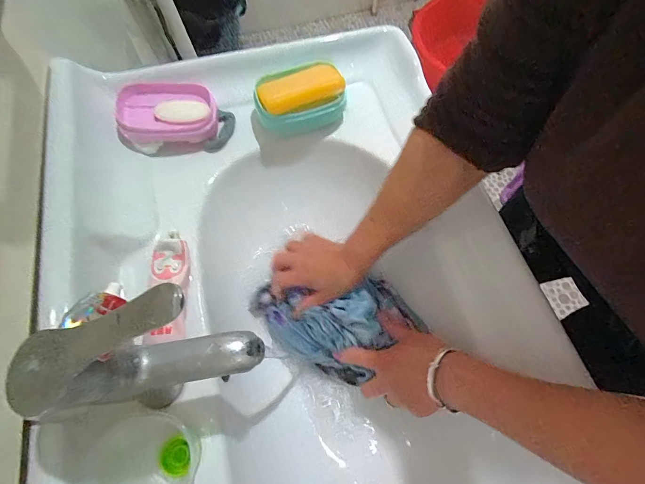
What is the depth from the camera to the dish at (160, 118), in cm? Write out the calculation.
Edges: (114, 115), (217, 112)
True size across the view ~ 13.5 cm
Size in the image = sqrt((217 - 114)**2 + (115 - 112)**2) = 103 px
Focal length ~ 340 px
Distance from the camera = focal length * true size / size in the image = 340 * 13.5 / 103 = 44.6 cm
